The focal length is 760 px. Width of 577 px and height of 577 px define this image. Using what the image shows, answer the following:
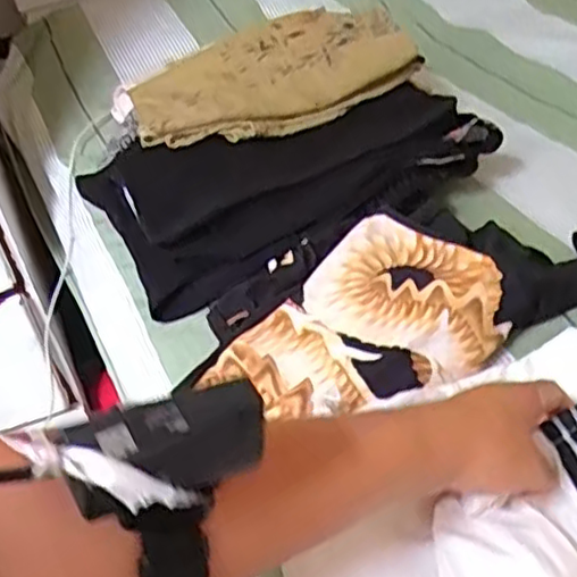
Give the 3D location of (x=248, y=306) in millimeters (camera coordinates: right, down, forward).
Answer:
(-30, 13, 562)

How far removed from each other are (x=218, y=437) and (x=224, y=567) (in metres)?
0.072

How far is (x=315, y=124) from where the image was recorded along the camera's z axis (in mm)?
729

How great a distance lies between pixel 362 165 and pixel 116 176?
0.245 metres

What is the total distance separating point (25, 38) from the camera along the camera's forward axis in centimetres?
98.1

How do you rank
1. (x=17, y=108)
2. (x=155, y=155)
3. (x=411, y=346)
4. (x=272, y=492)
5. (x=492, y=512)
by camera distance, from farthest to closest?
(x=17, y=108) > (x=155, y=155) > (x=411, y=346) > (x=492, y=512) > (x=272, y=492)

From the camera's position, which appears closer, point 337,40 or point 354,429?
point 354,429

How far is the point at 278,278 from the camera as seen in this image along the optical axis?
0.571 metres

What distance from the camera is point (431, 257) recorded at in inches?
21.44

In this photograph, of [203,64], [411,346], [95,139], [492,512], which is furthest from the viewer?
[95,139]

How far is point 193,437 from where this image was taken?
26.5 centimetres

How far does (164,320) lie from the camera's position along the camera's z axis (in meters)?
0.612

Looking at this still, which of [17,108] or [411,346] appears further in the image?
[17,108]

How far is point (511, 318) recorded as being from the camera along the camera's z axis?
1.726 ft

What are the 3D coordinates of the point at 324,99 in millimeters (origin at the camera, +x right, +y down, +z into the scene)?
(35, -181, 732)

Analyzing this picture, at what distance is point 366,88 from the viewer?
28.80 inches

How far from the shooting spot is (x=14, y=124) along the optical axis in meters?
1.062

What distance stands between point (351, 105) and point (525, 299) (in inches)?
11.95

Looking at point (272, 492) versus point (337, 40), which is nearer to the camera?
point (272, 492)

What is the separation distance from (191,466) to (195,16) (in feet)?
2.908

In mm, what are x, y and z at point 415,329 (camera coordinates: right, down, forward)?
(85, 28, 502)

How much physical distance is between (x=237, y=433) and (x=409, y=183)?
1.251 feet

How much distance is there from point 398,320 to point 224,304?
0.431 ft
